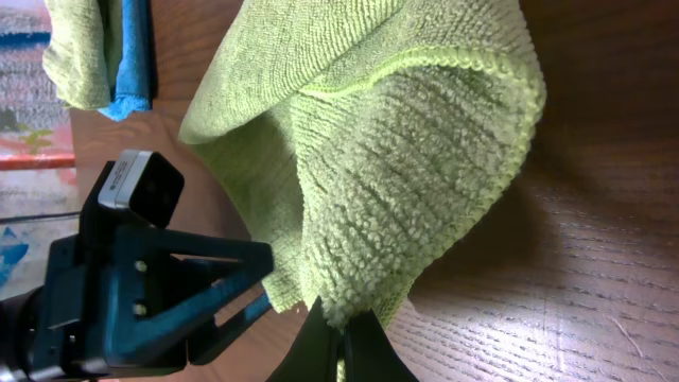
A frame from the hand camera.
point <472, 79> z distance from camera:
0.090 m
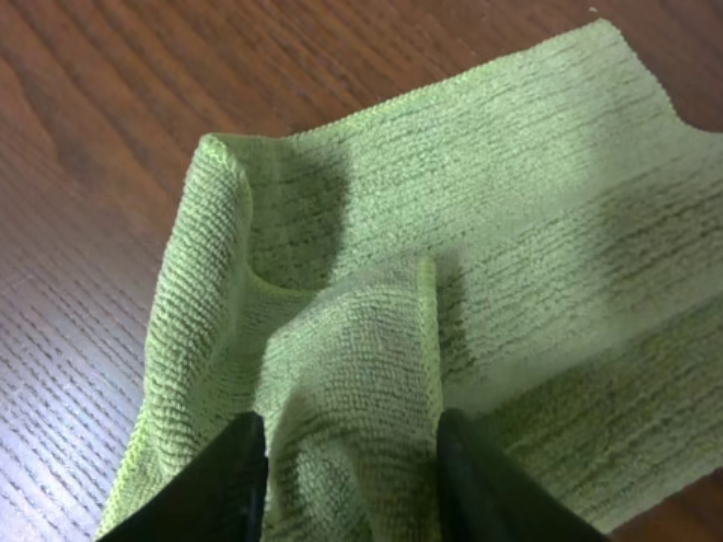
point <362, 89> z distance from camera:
0.181 m
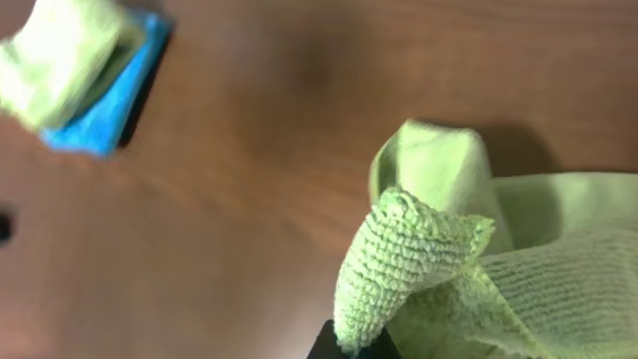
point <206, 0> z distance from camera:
0.466 m
